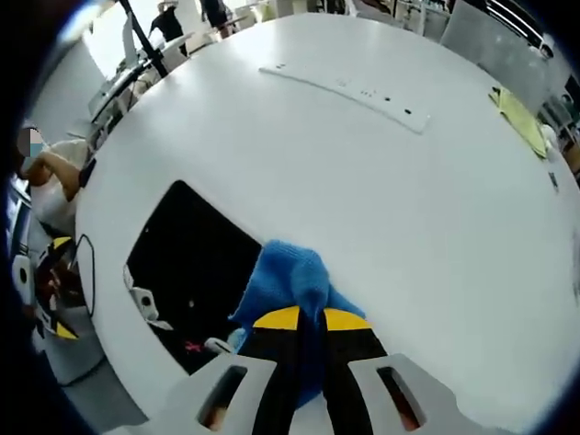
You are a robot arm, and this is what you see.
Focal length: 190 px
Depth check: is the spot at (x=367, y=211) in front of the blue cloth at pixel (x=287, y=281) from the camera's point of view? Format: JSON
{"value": false}
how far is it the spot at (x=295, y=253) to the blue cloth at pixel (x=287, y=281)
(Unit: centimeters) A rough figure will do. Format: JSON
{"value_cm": 2}
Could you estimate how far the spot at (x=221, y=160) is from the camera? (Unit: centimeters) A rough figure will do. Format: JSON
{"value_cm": 21}
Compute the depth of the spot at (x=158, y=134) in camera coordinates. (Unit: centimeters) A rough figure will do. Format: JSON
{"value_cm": 28}
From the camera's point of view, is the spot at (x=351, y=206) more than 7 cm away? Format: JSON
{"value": true}
